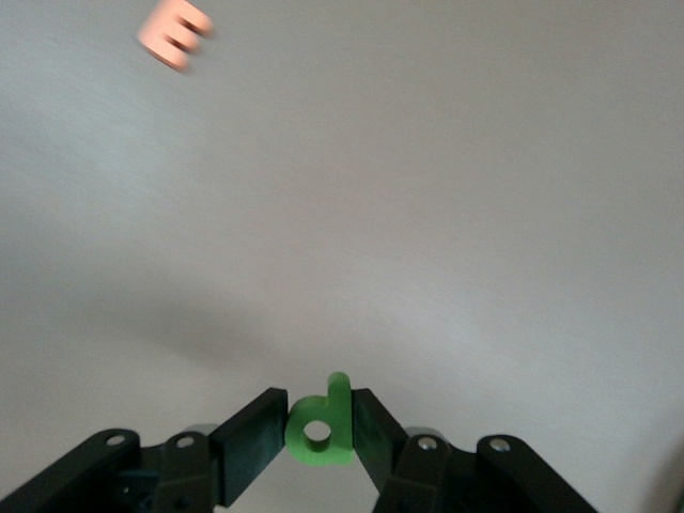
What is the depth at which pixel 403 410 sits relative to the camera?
25.3cm

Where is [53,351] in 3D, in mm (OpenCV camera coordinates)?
(-148, 46, 208)

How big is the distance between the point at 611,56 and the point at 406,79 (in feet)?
0.508

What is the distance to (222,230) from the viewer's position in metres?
0.226

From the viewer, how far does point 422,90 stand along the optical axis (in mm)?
251

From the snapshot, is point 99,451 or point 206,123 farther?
point 206,123

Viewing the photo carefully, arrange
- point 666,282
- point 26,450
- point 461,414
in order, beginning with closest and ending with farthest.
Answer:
point 26,450 < point 461,414 < point 666,282

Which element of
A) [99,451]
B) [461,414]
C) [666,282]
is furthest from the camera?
[666,282]

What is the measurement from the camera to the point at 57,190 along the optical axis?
0.678ft

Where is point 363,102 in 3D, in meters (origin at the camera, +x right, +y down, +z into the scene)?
(0.011, -0.093, 0.243)

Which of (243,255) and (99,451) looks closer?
(99,451)

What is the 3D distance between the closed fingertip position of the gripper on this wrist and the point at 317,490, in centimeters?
10.6

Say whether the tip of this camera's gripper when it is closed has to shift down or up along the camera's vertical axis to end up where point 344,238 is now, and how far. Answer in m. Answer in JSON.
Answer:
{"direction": "up", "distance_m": 0.075}

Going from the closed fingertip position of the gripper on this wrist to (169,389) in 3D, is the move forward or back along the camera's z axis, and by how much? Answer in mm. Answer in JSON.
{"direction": "forward", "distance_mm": 57}

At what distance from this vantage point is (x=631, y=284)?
0.292 metres

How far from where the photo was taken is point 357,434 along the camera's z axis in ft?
0.466

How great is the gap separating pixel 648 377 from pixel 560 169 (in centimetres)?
16.5

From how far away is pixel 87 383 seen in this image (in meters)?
0.212

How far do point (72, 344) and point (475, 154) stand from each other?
0.828 feet

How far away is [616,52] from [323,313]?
0.270 metres

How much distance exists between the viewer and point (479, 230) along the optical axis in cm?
26.2

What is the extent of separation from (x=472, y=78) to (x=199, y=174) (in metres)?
0.177

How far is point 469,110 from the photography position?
0.259 m

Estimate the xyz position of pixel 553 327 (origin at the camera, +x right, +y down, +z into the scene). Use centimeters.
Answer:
(13.9, 4.5, 27.7)

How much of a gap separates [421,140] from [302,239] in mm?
95

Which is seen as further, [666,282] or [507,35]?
[666,282]

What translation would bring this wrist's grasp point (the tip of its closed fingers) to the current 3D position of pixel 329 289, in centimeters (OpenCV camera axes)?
(0.1, -4.6, 7.6)
